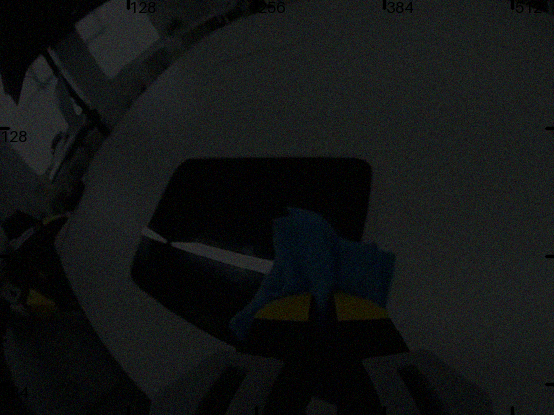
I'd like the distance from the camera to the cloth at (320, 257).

11.5 centimetres.

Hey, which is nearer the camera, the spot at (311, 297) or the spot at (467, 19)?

The spot at (311, 297).

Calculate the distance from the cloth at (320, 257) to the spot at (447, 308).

8.4 centimetres.

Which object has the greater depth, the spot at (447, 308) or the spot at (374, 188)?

The spot at (374, 188).

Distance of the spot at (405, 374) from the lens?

5.1 centimetres.

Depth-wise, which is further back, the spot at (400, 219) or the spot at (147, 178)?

The spot at (147, 178).

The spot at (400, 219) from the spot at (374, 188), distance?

2.9 centimetres.

